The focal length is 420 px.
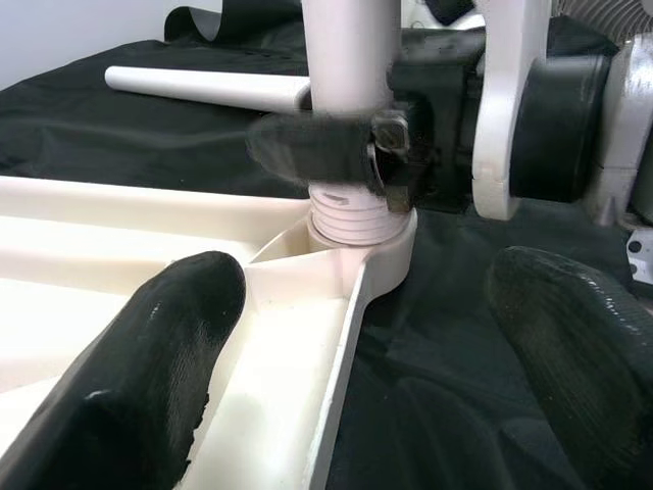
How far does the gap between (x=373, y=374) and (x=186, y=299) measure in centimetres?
13.2

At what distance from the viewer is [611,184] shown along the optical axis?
112 millimetres

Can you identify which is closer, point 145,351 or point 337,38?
point 145,351

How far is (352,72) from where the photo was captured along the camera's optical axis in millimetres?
134

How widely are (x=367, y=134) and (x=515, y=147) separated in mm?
44

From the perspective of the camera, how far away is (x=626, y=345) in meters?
0.060

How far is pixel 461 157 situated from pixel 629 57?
0.046 meters

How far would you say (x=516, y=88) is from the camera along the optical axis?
0.358 feet

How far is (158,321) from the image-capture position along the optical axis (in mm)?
65

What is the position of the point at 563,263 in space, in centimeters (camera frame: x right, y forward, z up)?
(4.5, 7.8, -0.4)

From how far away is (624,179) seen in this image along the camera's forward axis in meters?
0.109

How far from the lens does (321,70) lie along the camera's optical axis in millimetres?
139

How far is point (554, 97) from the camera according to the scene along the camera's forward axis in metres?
0.110

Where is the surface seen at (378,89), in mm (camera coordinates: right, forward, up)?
(16, 137, 52)

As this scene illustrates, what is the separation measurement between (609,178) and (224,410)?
0.155m

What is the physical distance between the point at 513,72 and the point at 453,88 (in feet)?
0.054

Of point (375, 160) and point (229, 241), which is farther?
point (229, 241)

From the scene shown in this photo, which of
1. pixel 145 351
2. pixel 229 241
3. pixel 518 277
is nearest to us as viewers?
pixel 145 351

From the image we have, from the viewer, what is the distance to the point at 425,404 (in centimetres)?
17.2

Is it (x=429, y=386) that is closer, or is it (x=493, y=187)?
(x=493, y=187)

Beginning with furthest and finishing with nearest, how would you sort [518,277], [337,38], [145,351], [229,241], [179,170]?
[179,170], [229,241], [337,38], [518,277], [145,351]

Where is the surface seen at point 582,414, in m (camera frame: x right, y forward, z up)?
(0.042, 0.068, -0.028)

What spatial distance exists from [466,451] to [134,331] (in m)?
0.140
